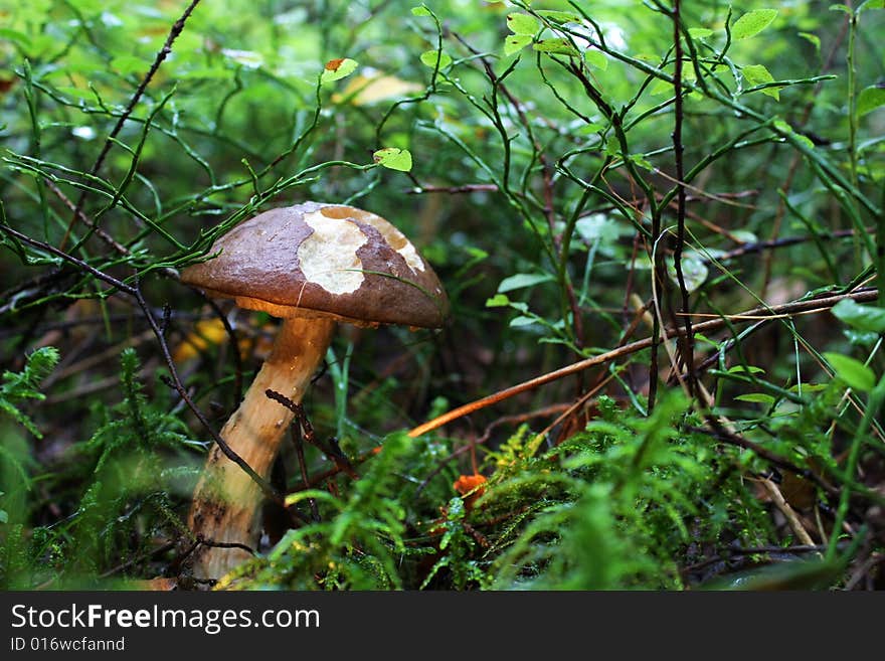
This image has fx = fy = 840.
What's the z-distance of the green leaf at (523, 281) from the camera?
The green leaf at (523, 281) is at a depth of 27.4 cm.
The surface at (91, 343) vs the mushroom stem: is the first one farther from the camera?
yes
How much distance separates the camera from the dry brown stick at (634, 348)?
Looking through the camera, the dry brown stick at (634, 348) is about 23.1 cm away.
Between the mushroom at (308, 305) and the yellow leaf at (375, 90), which is at greater depth?
Between the mushroom at (308, 305) and the yellow leaf at (375, 90), the object deeper in the scene is the yellow leaf.
How far away from the viewer does the surface at (248, 463) sit?
The estimated depth of the surface at (248, 463) from the camera is 24.5 cm.
How far away from the viewer does the surface at (346, 258) sit?
The surface at (346, 258) has a depth from the camera of 22.6 cm.
